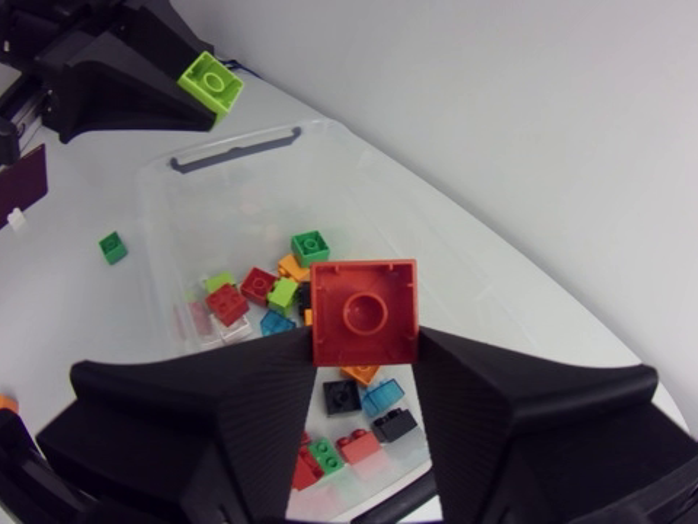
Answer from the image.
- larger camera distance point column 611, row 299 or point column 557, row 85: point column 611, row 299
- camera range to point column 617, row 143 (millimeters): 283
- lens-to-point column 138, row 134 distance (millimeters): 532
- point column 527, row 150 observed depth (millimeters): 388
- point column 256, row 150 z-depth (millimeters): 275
